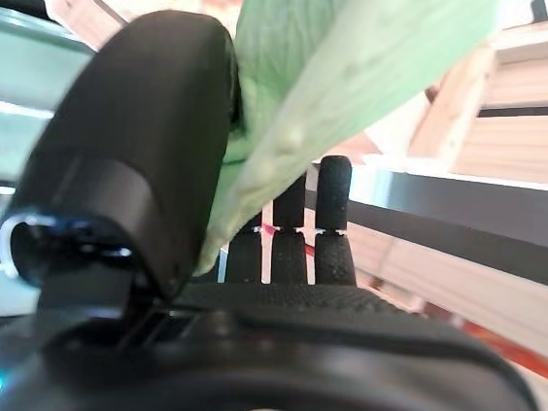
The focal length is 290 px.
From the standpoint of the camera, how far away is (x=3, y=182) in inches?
67.37

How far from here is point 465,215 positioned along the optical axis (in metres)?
0.278

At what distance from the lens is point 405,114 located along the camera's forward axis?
0.278 meters

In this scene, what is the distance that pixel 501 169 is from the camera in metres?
0.246

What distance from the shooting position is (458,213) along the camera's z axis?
0.926 ft

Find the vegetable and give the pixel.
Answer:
(363, 52)

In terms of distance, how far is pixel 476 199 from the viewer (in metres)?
0.274

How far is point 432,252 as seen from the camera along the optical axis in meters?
0.286

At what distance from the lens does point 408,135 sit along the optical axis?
0.283 metres
